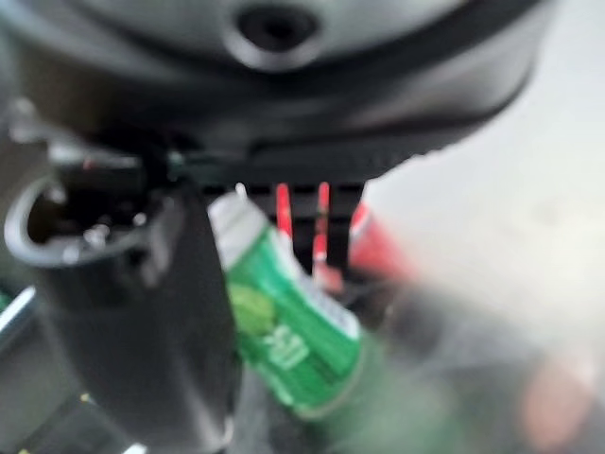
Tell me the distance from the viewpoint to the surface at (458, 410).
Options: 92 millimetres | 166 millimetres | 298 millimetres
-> 92 millimetres
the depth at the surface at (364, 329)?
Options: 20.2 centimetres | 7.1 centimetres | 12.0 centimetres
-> 12.0 centimetres
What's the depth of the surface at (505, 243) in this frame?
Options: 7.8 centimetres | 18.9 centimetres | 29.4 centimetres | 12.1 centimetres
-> 12.1 centimetres
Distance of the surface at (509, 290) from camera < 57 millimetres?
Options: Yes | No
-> No
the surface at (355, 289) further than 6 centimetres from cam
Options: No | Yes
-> Yes
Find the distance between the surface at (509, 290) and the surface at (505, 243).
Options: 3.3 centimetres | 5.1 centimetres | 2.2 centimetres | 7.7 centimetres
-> 2.2 centimetres
